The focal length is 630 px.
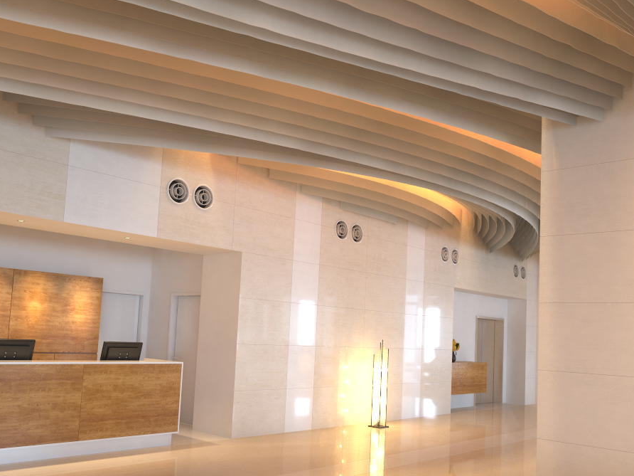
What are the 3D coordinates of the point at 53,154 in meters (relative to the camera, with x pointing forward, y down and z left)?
(7.07, -0.92, 2.90)

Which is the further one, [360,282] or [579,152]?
[360,282]

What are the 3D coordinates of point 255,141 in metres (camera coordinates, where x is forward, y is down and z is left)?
(7.40, -1.11, 0.71)

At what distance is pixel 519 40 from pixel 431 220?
24.0ft

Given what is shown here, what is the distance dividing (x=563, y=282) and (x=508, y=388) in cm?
1070

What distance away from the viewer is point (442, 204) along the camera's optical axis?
11.6 metres

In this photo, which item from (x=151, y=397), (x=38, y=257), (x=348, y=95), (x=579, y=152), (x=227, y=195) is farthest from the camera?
(x=38, y=257)

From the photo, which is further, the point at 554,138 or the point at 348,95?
the point at 554,138

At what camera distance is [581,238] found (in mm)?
5690

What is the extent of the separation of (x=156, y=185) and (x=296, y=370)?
139 inches

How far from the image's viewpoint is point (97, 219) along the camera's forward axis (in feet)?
24.2

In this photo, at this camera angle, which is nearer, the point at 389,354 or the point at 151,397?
the point at 151,397

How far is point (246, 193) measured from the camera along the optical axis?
9096 millimetres

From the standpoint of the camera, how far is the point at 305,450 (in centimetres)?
790

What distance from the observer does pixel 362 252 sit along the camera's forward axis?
35.9 ft

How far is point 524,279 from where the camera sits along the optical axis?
611 inches

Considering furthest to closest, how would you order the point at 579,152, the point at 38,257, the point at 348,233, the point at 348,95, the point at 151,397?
1. the point at 348,233
2. the point at 38,257
3. the point at 151,397
4. the point at 579,152
5. the point at 348,95

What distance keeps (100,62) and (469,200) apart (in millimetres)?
5436

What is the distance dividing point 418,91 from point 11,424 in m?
5.26

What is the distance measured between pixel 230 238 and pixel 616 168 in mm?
5060

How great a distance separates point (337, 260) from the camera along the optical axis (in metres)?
10.4

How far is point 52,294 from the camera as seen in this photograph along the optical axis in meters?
9.16

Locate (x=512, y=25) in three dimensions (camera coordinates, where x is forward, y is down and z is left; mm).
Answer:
(4881, -1608, -1481)
